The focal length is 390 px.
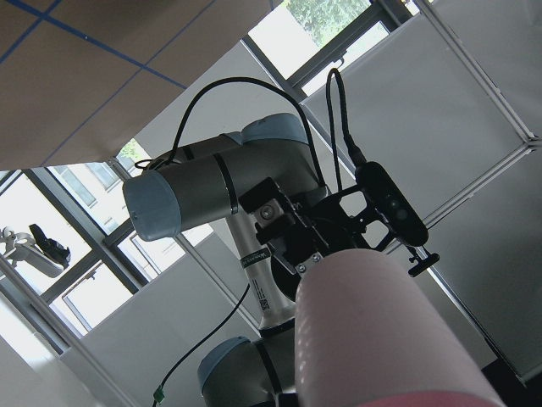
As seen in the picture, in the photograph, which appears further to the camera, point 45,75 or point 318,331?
point 45,75

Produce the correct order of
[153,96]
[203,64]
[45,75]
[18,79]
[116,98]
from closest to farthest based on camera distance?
1. [18,79]
2. [45,75]
3. [116,98]
4. [153,96]
5. [203,64]

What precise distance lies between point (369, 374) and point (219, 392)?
2.077 feet

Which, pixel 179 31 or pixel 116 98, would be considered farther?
pixel 116 98

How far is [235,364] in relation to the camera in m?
0.700

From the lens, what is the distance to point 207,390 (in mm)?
691

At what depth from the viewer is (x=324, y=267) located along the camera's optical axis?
0.180 meters

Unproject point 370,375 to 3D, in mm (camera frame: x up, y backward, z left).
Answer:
(-50, -116, -29)

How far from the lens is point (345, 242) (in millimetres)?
368

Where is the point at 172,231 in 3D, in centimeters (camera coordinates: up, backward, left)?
(-3.0, -46.4, 11.7)

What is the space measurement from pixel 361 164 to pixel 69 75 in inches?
26.95

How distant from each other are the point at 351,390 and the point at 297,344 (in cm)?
4.6

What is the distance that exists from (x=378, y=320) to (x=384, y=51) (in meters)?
2.742

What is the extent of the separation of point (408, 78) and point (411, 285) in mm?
2692

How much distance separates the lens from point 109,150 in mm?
1370

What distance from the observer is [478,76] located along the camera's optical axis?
1313mm

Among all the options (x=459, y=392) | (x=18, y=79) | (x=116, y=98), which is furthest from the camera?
(x=116, y=98)

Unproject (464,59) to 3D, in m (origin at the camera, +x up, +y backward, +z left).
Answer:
(0.488, -1.314, -0.645)

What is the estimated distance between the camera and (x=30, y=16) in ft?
1.915

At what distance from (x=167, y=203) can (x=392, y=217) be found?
24.4cm

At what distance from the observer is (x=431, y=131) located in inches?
101.81

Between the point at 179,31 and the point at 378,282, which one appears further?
the point at 179,31

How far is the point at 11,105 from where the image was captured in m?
0.739
